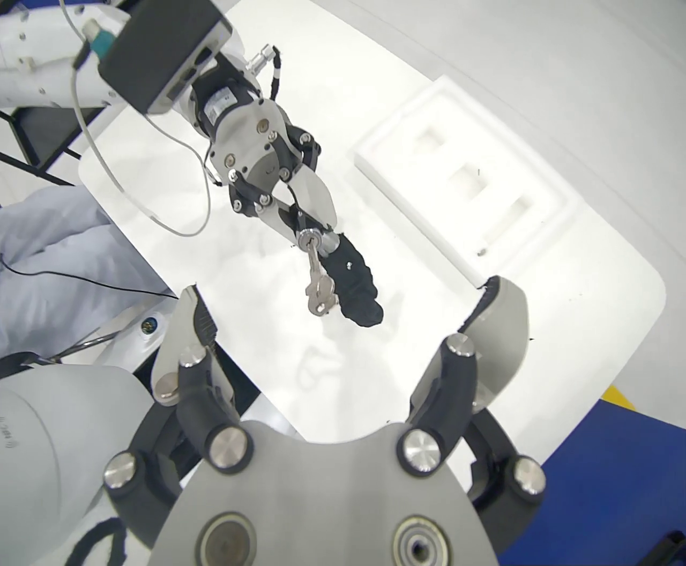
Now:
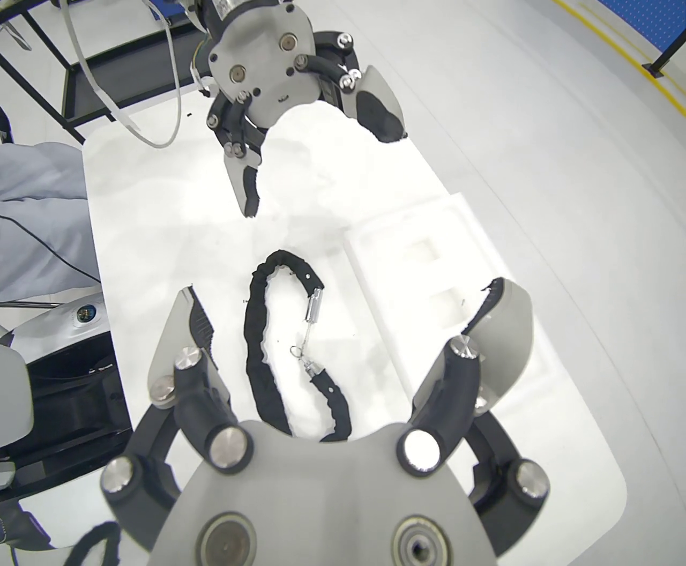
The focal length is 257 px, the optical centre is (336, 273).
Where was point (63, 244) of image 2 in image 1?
[100, 272]
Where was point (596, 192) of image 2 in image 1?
[562, 41]
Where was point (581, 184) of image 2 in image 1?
[545, 37]
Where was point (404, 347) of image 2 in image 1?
[442, 227]
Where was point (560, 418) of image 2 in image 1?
[589, 241]
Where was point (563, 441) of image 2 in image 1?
[596, 258]
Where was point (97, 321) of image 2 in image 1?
[161, 330]
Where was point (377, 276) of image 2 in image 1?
[397, 177]
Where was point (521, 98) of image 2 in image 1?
out of view
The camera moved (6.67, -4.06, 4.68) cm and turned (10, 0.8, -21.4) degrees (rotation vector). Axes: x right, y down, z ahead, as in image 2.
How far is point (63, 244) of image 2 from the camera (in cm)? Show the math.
In image 1: (100, 272)
Lens distortion: too large to triangulate
Estimated depth ~ 51.1 cm
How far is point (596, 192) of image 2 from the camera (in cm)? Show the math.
In image 1: (562, 41)
Lens distortion: too large to triangulate
Estimated depth ~ 112.9 cm
